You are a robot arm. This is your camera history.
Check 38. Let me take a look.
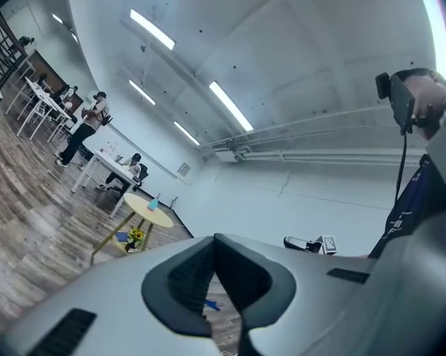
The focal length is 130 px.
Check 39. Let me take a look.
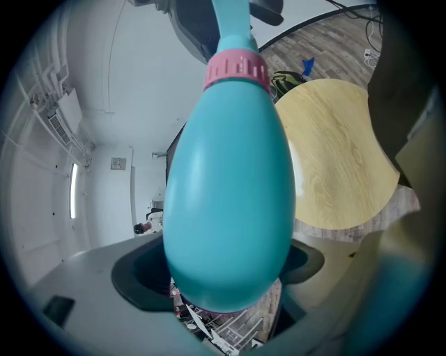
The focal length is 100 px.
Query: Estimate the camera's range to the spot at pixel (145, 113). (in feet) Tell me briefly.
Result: Estimated at 7.4 feet.
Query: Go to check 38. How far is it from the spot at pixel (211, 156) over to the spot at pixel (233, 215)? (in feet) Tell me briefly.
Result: Approximately 12.8 feet.
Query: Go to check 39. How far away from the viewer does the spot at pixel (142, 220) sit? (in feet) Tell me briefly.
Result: Looks like 11.2 feet.
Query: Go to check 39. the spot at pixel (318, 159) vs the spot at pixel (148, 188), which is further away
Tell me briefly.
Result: The spot at pixel (148, 188), it's more distant.
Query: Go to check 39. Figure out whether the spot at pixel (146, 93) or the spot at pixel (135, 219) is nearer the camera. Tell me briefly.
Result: That would be the spot at pixel (146, 93).
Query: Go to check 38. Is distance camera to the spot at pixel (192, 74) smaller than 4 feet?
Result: nope
